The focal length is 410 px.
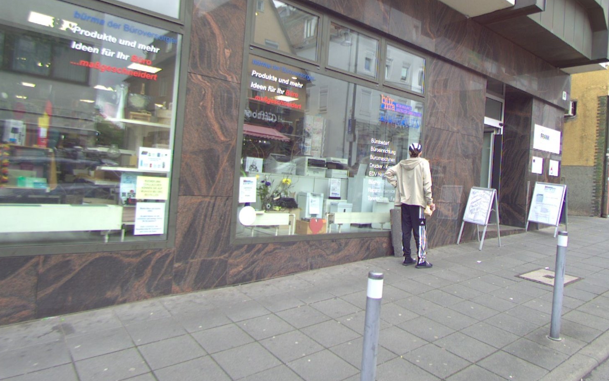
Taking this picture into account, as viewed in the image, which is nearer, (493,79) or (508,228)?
(493,79)

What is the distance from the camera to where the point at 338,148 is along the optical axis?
979cm

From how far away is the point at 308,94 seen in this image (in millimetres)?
10841

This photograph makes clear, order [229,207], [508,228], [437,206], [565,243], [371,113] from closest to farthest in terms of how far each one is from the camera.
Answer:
[229,207], [437,206], [565,243], [508,228], [371,113]

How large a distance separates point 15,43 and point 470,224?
24.2 feet

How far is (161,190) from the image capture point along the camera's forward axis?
4172mm

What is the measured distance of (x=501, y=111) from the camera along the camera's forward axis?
9.31 metres

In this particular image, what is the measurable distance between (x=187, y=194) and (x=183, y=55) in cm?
134

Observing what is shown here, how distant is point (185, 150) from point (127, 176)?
777 millimetres

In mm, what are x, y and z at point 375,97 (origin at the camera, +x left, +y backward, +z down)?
(-1712, -9742, -2153)

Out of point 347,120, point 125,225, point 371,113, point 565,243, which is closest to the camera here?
point 125,225

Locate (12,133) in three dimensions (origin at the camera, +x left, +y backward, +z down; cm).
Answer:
(298, -436, -57)

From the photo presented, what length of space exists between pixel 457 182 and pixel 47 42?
651 cm

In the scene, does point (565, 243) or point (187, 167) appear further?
point (565, 243)

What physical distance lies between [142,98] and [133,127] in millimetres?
702

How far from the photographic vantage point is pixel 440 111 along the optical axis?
265 inches

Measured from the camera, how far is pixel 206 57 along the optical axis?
4272mm

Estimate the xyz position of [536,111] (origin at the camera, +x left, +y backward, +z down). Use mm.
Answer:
(-5190, -8820, -1692)

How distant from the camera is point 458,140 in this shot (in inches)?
277

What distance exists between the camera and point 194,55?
164 inches

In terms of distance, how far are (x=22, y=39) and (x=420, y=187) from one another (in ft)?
18.0

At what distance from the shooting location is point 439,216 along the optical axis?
686 centimetres
